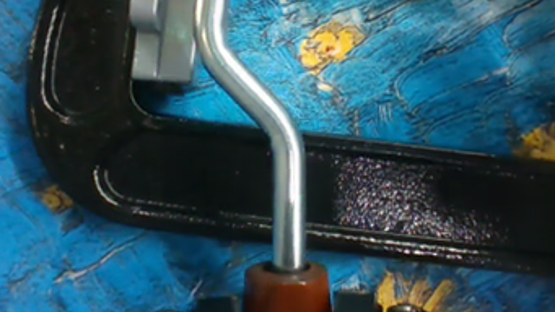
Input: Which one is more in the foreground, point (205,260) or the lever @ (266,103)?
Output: The closer one is the lever @ (266,103).
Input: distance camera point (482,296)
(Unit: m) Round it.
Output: Close to 0.30 m.
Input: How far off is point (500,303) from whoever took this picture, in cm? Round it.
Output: 30 cm.
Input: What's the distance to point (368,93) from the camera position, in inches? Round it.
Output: The depth is 12 in.
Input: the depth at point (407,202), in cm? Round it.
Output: The camera is 28 cm from point (407,202).
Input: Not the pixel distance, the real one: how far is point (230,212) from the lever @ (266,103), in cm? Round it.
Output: Estimated: 10 cm.
